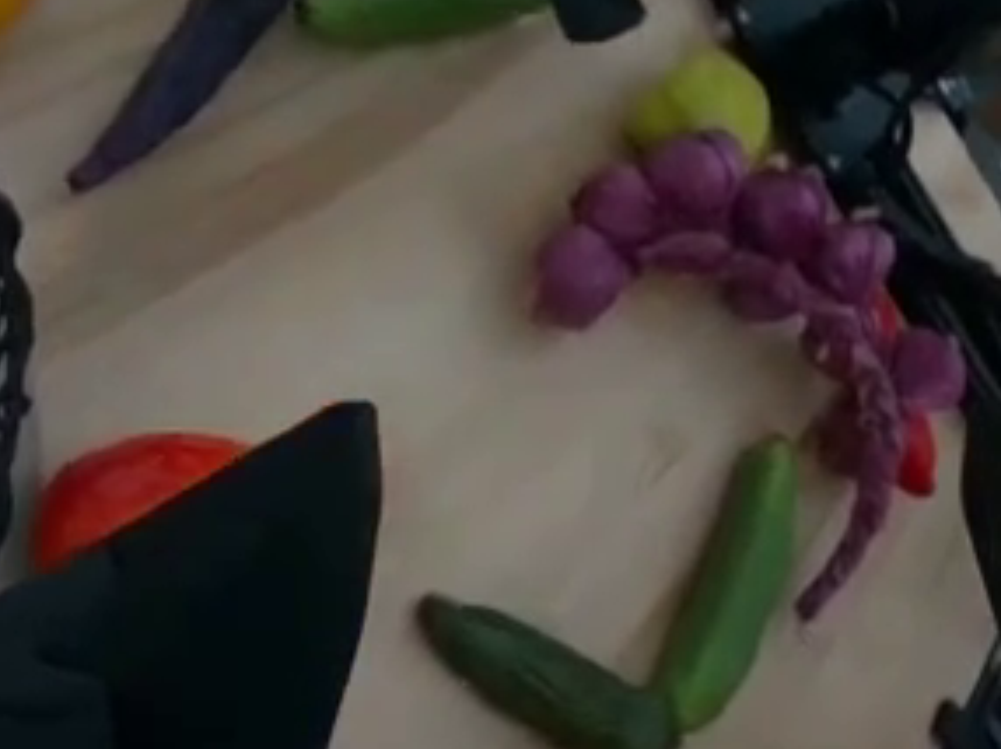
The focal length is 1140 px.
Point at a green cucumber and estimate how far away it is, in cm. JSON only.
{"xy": [600, 719], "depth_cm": 48.0}
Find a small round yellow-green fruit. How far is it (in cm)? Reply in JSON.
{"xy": [708, 96], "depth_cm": 60.3}
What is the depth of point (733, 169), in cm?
56.5
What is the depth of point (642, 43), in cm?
67.3
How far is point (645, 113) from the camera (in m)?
0.619
